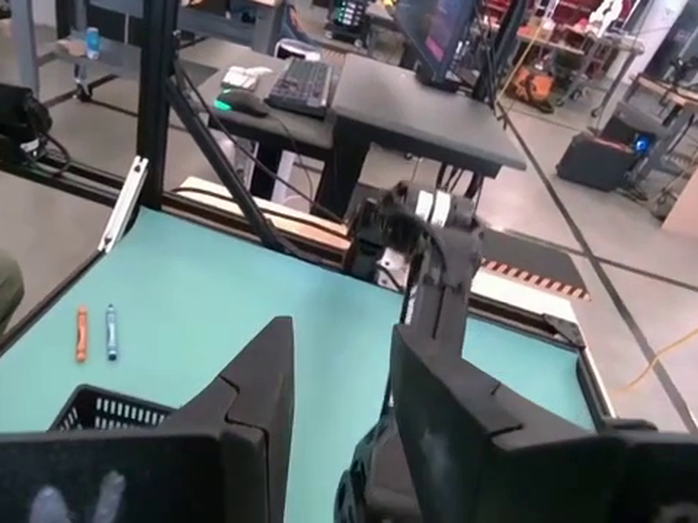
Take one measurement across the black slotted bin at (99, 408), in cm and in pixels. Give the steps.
Actual size ~ 8.8 cm
Edge pixels: (62, 408), (162, 405)
Apparent size = sqrt((162 - 62)**2 + (408 - 405)**2) = 100 px
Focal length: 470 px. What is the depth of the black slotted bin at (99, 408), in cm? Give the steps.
Depth = focal length * actual size / apparent size = 470 * 8.8 / 100 = 41.4 cm
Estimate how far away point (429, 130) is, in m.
1.068
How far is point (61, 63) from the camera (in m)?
3.381
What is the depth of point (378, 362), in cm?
63.9
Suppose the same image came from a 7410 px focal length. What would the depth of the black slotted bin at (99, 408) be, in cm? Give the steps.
Depth = focal length * actual size / apparent size = 7410 * 8.8 / 100 = 652.1 cm
